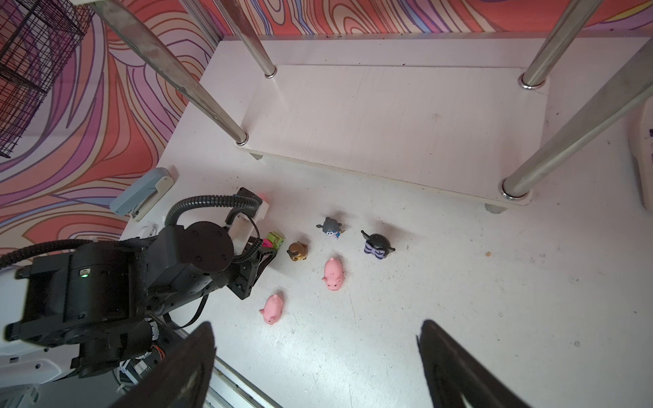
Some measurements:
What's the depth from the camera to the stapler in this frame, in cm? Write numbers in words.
Fifty-seven centimetres.
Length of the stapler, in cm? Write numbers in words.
Fifteen centimetres.
